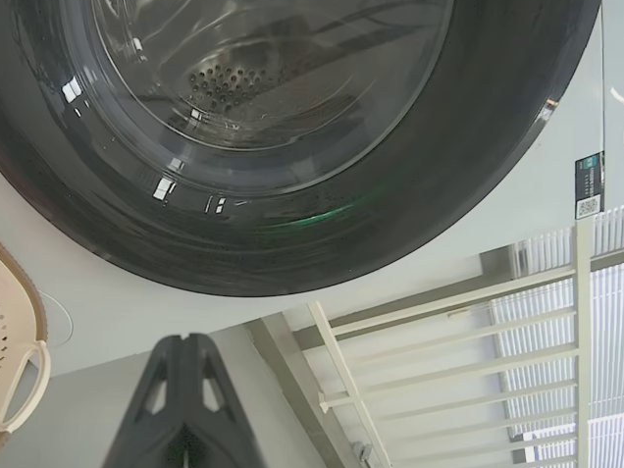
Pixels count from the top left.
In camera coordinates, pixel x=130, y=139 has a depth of 17.6 in.
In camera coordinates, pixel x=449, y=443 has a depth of 92.5 in.
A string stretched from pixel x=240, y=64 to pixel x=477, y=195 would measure 9.3 in.
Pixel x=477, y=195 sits 17.7 in from the camera.
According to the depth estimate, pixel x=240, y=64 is 18.1 in from the camera.
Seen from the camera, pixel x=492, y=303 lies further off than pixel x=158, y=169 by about 58.9 in.
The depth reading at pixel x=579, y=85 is 18.5 in.
